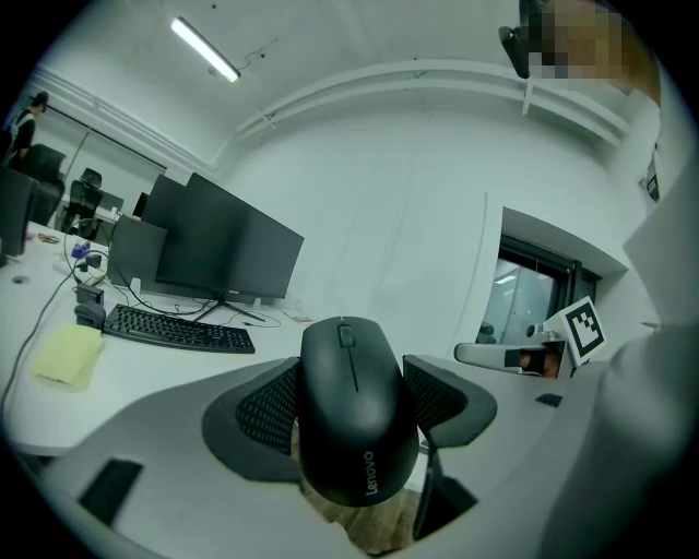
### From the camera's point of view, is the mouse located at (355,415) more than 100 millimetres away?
No

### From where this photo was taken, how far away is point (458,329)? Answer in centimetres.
That's 71.5 centimetres.

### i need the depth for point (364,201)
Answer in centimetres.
It's roughly 108.6 centimetres from the lens.

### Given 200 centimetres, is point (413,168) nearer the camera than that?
Yes

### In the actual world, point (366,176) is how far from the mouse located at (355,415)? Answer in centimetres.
Straight line: 136.8 centimetres.

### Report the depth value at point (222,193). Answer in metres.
Around 0.434 metres.

